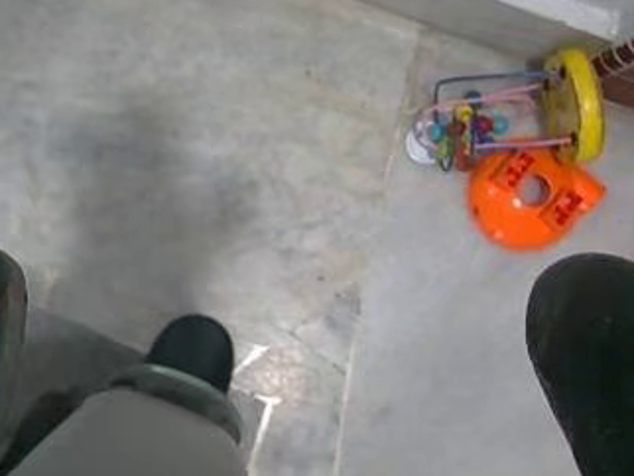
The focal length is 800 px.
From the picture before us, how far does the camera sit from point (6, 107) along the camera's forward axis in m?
0.630

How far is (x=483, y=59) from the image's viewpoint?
2.228 feet

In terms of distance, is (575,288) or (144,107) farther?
(144,107)

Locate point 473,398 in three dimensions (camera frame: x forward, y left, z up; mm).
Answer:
(664, -123, -128)

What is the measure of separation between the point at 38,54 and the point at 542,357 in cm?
61.1

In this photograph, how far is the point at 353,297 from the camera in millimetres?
657

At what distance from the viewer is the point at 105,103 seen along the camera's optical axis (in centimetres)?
64.0

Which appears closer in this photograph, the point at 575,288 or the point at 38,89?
the point at 575,288

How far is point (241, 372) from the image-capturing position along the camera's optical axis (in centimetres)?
64.4

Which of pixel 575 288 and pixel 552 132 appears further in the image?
pixel 552 132

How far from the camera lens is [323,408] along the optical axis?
2.137 ft

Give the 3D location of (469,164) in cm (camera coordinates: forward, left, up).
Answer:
(66.4, -11.9, 5.9)

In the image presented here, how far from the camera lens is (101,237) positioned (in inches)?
25.00

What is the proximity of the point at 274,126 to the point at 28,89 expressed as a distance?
203mm

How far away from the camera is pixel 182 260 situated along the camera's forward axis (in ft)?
2.107

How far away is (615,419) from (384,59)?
0.605 metres

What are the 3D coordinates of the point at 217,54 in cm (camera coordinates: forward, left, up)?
(65.3, 8.2, 15.0)

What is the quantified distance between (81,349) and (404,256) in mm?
270

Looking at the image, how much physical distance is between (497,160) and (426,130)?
0.196ft

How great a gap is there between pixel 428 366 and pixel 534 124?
213mm

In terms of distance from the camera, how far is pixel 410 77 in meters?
0.670
